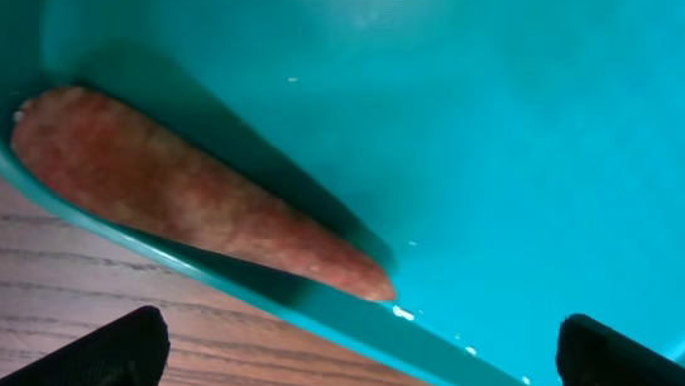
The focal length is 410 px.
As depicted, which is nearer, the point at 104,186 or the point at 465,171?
the point at 104,186

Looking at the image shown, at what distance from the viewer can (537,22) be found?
0.432 ft

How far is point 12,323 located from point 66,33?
0.10 metres

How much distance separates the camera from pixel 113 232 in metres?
0.11

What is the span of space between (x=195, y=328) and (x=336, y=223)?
0.223 feet

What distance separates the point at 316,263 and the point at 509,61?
9.4 centimetres

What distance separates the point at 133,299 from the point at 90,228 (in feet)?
0.15

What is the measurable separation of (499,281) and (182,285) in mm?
136

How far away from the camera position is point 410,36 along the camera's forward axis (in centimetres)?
12.4

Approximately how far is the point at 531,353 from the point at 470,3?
0.19 m

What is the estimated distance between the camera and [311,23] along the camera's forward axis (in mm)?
117

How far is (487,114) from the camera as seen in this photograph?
14.4 centimetres

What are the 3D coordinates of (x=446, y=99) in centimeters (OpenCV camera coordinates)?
(3.6, -3.2, 13.8)

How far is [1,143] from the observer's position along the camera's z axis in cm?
9.8

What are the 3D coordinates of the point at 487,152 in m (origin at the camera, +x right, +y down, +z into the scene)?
(0.055, -0.015, 0.152)

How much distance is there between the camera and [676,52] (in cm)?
15.1

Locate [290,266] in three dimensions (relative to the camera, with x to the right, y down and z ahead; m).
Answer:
(-0.016, 0.023, 0.129)

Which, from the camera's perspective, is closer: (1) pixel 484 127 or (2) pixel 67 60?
(2) pixel 67 60

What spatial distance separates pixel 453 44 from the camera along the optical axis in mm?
129

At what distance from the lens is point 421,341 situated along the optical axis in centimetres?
18.7

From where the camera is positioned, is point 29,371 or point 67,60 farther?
point 67,60

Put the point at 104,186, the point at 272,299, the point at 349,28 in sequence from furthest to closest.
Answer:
the point at 272,299
the point at 349,28
the point at 104,186

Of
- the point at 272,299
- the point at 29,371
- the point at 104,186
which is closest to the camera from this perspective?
the point at 29,371
